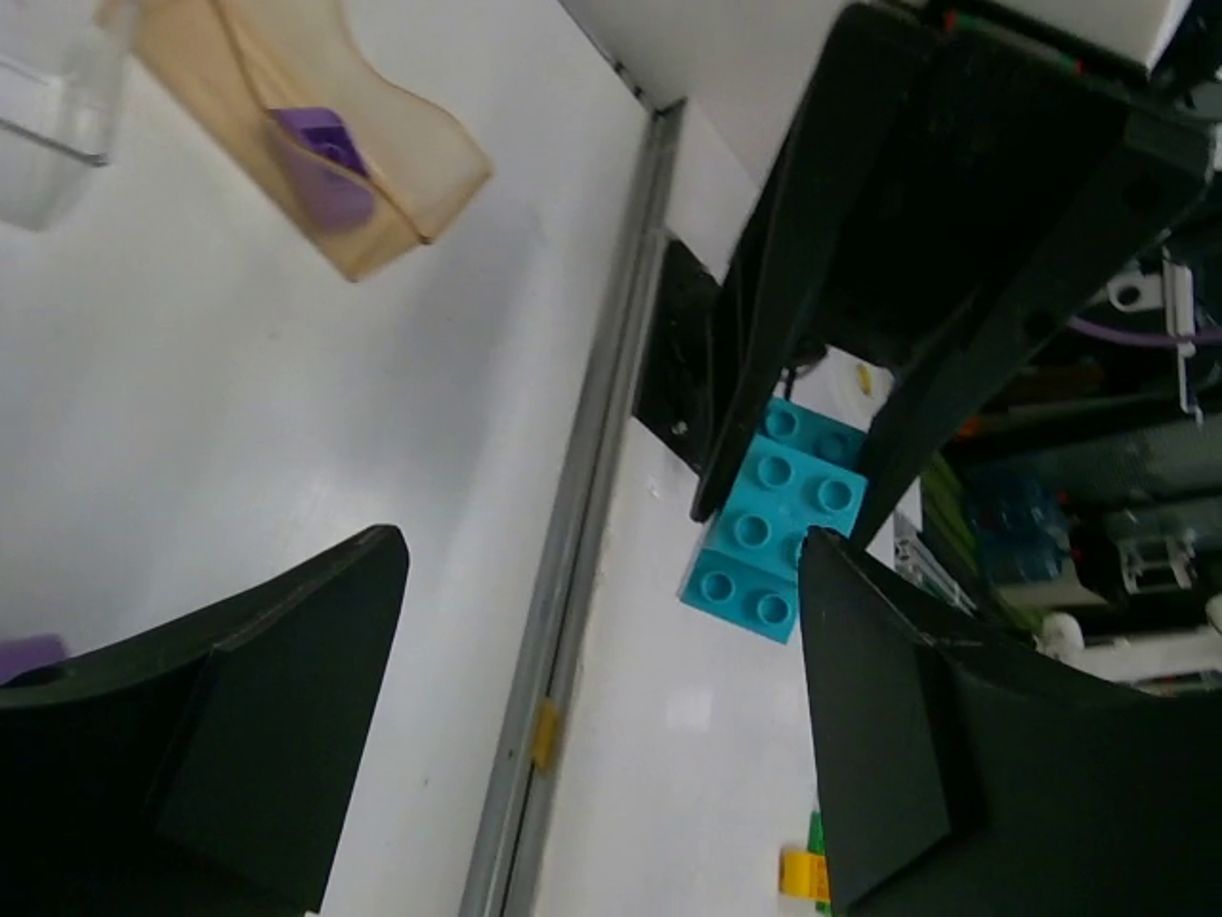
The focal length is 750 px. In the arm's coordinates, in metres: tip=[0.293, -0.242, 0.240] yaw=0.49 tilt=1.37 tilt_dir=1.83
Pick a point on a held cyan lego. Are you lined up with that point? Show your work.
Held cyan lego: at (778, 518)
Spot straight below the gripper: (167, 654)
Offset right in the image: about 0.058 m
Offset up in the image: about 0.018 m
Image right, in the arm's axes = (cos(yaw), sin(yaw)) = (cos(0.49), sin(0.49)) = (0.882, 0.471)
Image up, in the arm's axes = (-sin(yaw), cos(yaw)) = (-0.471, 0.882)
Move = offset right * image right + offset up * image up = 0.058 * (0.882, 0.471) + 0.018 * (-0.471, 0.882) = (0.043, 0.043) m
Goal = tip + move = (0.293, -0.242) + (0.043, 0.043) = (0.336, -0.199) m
Length of the move = sqrt(0.043^2 + 0.043^2) = 0.061 m
Lined up (within 0.02 m)? 0.061 >= 0.02, so no
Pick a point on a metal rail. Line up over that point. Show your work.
Metal rail: at (573, 574)
Spot straight below the gripper: (167, 654)
Offset right in the image: about 0.230 m
Offset up in the image: about 0.077 m
Image right, in the arm's axes = (cos(yaw), sin(yaw)) = (cos(0.49), sin(0.49)) = (0.882, 0.471)
Image up, in the arm's axes = (-sin(yaw), cos(yaw)) = (-0.471, 0.882)
Move = offset right * image right + offset up * image up = 0.230 * (0.882, 0.471) + 0.077 * (-0.471, 0.882) = (0.167, 0.176) m
Goal = tip + move = (0.293, -0.242) + (0.167, 0.176) = (0.460, -0.066) m
Length of the move = sqrt(0.167^2 + 0.176^2) = 0.243 m
Lined up before the move (within 0.02 m)? 0.243 >= 0.02, so no
